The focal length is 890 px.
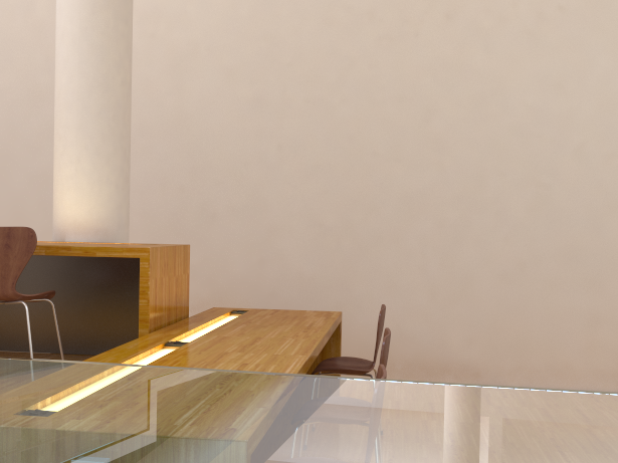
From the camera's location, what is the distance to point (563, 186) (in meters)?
6.25

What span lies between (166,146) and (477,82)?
7.47 ft

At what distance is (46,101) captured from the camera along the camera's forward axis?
21.8 feet

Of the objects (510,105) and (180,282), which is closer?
(180,282)

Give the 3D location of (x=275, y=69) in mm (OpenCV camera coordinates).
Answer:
(-242, -1170, 6456)

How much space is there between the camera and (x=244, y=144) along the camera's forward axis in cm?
648

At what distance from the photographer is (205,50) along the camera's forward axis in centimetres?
651

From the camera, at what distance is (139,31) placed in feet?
21.5

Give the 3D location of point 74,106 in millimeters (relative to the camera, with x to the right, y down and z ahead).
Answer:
(-1277, -680, 4810)

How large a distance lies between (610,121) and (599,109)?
0.35 feet

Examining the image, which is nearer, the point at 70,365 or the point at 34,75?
the point at 70,365

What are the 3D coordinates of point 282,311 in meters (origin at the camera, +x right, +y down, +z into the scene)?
(-0.15, 0.46, 5.06)

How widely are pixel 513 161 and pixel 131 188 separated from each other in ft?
9.06

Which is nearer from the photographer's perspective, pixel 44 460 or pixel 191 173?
pixel 44 460

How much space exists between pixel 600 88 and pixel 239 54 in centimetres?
253

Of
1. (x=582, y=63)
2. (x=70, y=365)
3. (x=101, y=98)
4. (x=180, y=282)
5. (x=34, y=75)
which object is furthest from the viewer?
(x=34, y=75)

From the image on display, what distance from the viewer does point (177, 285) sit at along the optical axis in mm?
4459

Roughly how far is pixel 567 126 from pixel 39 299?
152 inches

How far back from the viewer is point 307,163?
6.43 meters

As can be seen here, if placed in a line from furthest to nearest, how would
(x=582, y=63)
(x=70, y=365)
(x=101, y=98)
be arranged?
(x=582, y=63), (x=101, y=98), (x=70, y=365)

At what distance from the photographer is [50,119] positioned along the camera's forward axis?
261 inches

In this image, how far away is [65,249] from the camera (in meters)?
4.00

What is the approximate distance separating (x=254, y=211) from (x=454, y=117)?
1.57 m
